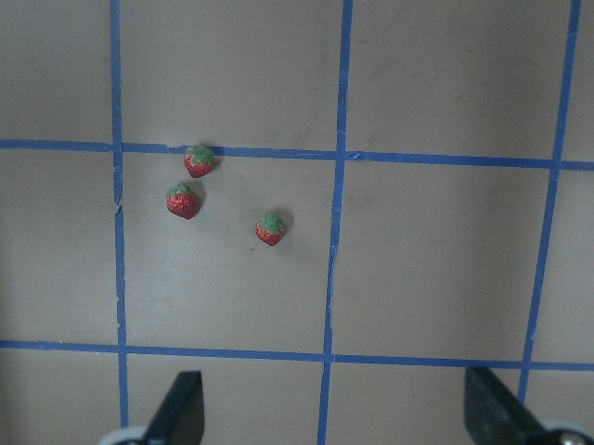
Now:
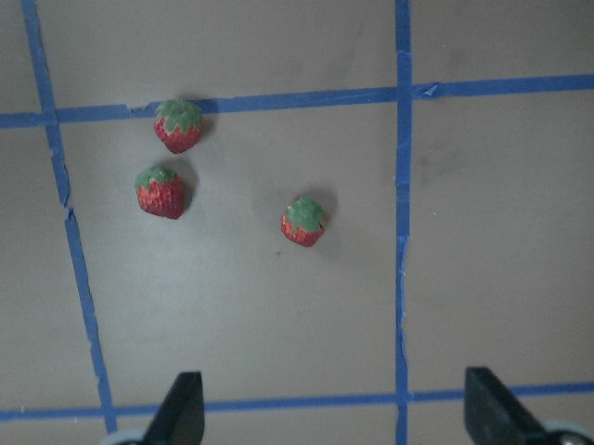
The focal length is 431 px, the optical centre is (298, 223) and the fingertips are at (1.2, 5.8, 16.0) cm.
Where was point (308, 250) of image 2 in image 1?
[272, 248]
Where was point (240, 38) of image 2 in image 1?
[243, 113]
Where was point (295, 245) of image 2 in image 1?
[263, 244]
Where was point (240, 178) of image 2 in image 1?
[233, 197]
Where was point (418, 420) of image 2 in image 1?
[337, 375]
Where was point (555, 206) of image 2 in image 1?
[432, 235]
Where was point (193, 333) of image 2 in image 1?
[189, 298]
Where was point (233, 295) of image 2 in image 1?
[219, 274]
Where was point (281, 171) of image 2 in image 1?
[259, 195]
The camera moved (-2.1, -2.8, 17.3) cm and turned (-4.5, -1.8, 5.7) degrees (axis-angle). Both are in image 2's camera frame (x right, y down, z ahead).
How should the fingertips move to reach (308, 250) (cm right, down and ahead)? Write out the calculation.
In image 1: (272, 248)
Lens distortion: small
Corrected for the turn = (272, 248) rotated by (4.5, 1.8, -5.7) degrees = (287, 216)
Parallax in y = 216 - 250 = -34 px
Pixels from centre = 216 - 223 = -7 px
Depth = (focal length × move down - pixels from centre × move ahead) / parallax = (431 × (-2.8) - (-7) × 17.3) / (-34) = (-1206.8 - (-121.1)) / (-34) = -1085.7 / (-34) = 31.9 cm
Right of the camera = (x - centre x) × depth / focal length = (308 - 298) × 31.9 / 431 = 0.7 cm
Down from the camera = (y - centre y) × depth / focal length = (250 - 223) × 31.9 / 431 = 2.0 cm
From the fingertips = (right, down, depth) - fingertips = (0.7, 2.0, 31.9) - (1.2, 5.8, 16.0) = (-0.5, -3.8, 15.9) cm
Between the fingers? no
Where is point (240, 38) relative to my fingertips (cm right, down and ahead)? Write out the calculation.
In image 1: (243, 113)
Lens distortion: small
Corrected for the turn = (243, 113) rotated by (4.5, 1.8, -5.7) degrees = (243, 82)
Parallax in y = 82 - 38 = 44 px
Pixels from centre = 82 - 223 = -141 px
Depth = (focal length × move down - pixels from centre × move ahead) / parallax = (431 × (-2.8) - (-141) × 17.3) / 44 = (-1206.8 - (-2439.3)) / 44 = 1232.5 / 44 = 28.0 cm
Right of the camera = (x - centre x) × depth / focal length = (240 - 298) × 28.0 / 431 = -3.8 cm
Down from the camera = (y - centre y) × depth / focal length = (38 - 223) × 28.0 / 431 = -12.0 cm
From the fingertips = (right, down, depth) - fingertips = (-3.8, -12.0, 28.0) - (1.2, 5.8, 16.0) = (-5.0, -17.8, 12.0) cm
Between the fingers? no
